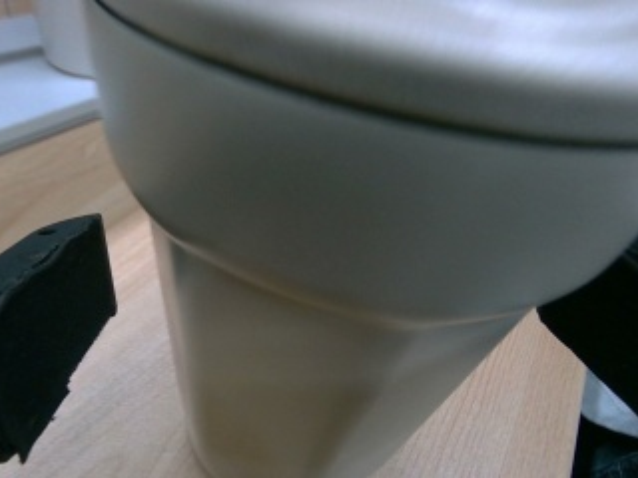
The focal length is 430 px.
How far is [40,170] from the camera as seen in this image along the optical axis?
0.742 ft

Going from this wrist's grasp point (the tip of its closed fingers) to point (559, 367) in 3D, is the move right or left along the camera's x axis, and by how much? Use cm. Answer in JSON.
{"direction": "right", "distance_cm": 10.2}

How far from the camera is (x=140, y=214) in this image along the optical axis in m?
0.216

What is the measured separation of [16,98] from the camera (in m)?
0.247

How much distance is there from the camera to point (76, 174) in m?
0.230

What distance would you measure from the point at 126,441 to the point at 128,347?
36 millimetres

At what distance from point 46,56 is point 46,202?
13.2cm

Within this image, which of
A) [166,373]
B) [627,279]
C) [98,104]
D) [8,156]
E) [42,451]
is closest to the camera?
[627,279]

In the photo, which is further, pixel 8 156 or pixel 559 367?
pixel 8 156

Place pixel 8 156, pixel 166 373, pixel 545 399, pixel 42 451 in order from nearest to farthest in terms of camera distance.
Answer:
pixel 42 451, pixel 166 373, pixel 545 399, pixel 8 156

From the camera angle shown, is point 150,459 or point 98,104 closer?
point 150,459

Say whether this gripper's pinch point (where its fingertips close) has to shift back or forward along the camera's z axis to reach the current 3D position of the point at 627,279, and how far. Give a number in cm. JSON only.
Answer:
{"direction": "back", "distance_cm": 4.4}

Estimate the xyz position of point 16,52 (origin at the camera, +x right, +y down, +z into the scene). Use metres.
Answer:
(-0.212, -0.131, 0.290)

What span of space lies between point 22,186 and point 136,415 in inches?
5.73

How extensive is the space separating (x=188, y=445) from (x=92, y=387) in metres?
0.040

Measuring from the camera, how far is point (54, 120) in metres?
0.247

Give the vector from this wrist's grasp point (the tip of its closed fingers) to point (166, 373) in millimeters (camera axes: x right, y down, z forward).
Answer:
(-60, 48, 44)

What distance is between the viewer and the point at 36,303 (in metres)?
0.060

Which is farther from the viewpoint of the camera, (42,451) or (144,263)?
(144,263)

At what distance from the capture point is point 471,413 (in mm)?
169

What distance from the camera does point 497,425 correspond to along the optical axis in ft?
0.551

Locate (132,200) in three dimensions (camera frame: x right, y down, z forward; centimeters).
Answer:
(-9.8, -2.0, 22.3)

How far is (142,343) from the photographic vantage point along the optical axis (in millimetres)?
163

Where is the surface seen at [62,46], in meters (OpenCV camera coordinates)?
(-0.162, -0.122, 0.263)

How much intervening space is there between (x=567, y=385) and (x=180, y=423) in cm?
15.9

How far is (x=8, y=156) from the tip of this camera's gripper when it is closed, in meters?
0.218
